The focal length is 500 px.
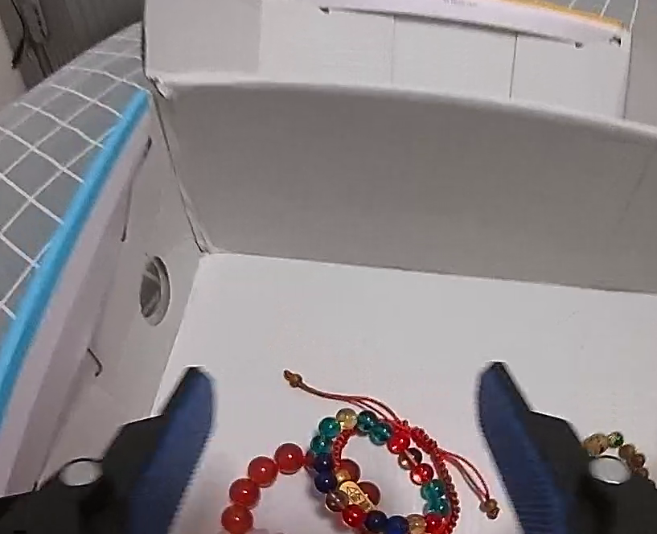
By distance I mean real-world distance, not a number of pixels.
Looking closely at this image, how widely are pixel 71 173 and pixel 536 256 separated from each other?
33.3 centimetres

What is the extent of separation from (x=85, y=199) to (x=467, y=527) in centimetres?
21.2

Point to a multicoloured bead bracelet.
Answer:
[388, 476]

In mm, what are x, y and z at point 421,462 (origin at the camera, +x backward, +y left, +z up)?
(-214, -43, -91)

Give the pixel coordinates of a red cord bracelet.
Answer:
(432, 452)

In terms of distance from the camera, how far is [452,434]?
0.228 meters

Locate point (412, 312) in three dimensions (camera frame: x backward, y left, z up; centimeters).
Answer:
(-27.1, -4.7, -2.5)

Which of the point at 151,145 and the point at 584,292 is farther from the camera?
the point at 584,292

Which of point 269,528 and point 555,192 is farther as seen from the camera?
point 555,192

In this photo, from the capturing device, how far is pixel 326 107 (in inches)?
8.07

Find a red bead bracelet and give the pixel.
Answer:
(295, 532)

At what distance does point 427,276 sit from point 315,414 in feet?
0.345

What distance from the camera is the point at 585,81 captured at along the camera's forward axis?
384 mm

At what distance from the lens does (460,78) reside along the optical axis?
1.303 ft

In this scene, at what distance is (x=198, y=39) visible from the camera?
0.834 ft

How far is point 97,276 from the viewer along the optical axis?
17.2 centimetres

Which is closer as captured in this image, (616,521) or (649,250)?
(616,521)

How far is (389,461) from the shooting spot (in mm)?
220

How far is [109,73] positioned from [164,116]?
28.3 cm

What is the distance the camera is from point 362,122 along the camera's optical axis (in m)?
0.209

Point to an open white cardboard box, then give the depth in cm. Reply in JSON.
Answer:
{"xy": [428, 178], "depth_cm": 22.9}
